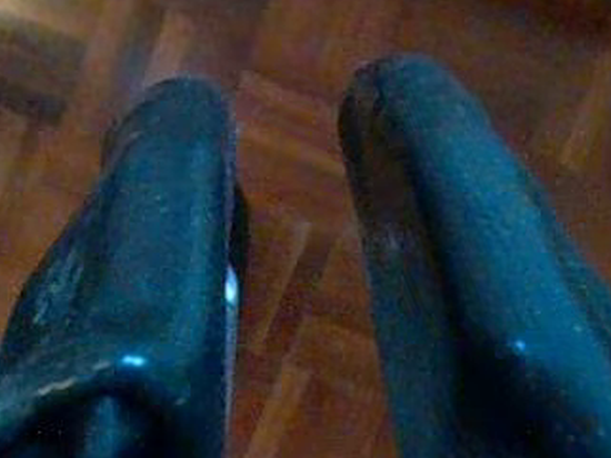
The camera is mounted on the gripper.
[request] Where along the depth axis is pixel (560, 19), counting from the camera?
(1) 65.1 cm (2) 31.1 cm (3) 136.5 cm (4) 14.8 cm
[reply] 1
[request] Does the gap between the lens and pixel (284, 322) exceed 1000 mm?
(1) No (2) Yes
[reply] 1
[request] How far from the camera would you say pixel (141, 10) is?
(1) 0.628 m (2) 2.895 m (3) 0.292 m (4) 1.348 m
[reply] 1
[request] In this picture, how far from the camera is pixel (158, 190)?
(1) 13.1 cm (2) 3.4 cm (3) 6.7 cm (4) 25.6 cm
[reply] 3
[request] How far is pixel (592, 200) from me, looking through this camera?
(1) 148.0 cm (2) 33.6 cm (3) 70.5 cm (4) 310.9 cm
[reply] 3
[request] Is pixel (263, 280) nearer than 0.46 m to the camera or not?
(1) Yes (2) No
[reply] 2
